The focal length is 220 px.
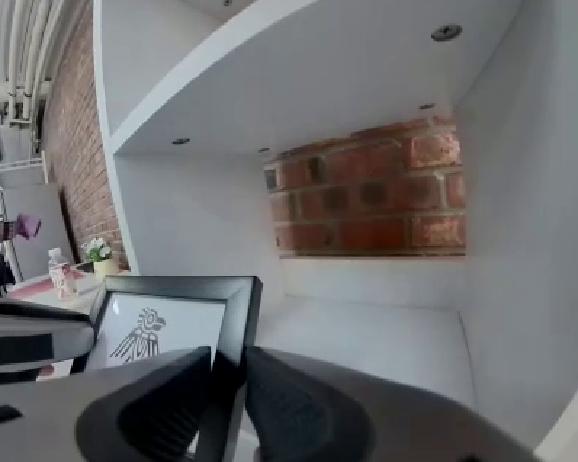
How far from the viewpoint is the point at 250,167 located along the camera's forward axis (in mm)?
304

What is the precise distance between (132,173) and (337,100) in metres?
0.174

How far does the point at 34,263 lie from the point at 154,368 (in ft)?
7.142

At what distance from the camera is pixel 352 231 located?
0.388m

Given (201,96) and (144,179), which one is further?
(144,179)

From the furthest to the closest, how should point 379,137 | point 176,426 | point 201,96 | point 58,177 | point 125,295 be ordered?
point 58,177 > point 379,137 > point 125,295 > point 201,96 > point 176,426

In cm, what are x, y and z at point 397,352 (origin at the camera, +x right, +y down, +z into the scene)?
(11.7, 12.1, 20.9)

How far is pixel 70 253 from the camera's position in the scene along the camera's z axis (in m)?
1.303

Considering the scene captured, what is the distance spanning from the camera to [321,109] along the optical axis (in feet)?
0.546

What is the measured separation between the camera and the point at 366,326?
10.27 inches

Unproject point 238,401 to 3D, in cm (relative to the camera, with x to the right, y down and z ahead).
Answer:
(-2.2, 9.1, 9.7)

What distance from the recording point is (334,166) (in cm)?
37.8

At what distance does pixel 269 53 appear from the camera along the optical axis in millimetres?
80

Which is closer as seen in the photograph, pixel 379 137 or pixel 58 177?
pixel 379 137

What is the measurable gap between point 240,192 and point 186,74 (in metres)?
0.199

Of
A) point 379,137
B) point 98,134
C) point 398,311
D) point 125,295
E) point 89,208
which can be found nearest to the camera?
point 125,295

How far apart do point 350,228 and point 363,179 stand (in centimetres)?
8.5

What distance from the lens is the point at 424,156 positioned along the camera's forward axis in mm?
316

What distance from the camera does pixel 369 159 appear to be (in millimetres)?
352

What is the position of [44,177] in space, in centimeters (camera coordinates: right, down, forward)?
(-265.0, -65.2, 145.2)

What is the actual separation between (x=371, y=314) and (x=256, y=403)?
230 mm

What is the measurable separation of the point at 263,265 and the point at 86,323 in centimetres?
23.6

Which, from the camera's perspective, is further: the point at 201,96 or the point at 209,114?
the point at 209,114
